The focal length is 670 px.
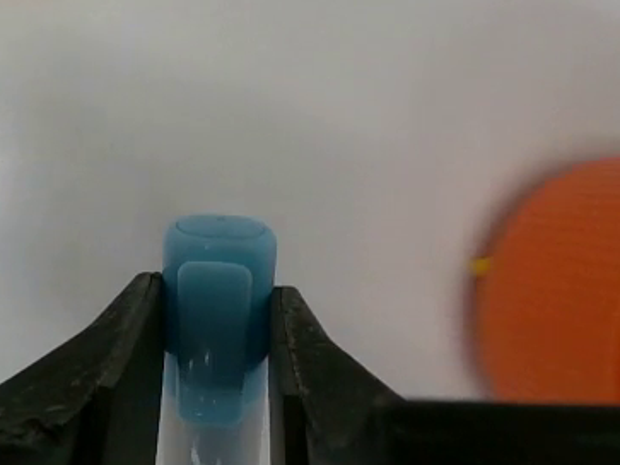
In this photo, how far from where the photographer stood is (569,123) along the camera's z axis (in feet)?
1.073

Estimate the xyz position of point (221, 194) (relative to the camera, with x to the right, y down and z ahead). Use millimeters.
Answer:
(-35, -15, 264)

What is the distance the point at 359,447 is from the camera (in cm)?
4.2

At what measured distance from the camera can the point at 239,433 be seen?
0.148m

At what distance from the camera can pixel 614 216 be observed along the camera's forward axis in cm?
25.0

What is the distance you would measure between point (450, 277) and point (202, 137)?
129 mm

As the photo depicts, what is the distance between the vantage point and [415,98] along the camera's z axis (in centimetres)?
29.4

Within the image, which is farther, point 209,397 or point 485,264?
point 485,264

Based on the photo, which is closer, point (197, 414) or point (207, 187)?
point (197, 414)

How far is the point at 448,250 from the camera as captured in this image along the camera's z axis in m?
0.308

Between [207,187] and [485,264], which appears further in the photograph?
[485,264]

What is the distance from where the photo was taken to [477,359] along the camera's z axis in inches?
12.57

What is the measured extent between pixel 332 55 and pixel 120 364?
0.682ft

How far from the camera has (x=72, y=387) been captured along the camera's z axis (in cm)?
8.4

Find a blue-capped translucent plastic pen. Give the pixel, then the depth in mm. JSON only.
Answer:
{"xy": [217, 380], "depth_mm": 141}

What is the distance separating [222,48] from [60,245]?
0.098 metres

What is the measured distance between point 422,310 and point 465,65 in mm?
110

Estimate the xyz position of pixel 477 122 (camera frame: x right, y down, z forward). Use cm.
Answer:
(7.4, -4.9, 30.7)
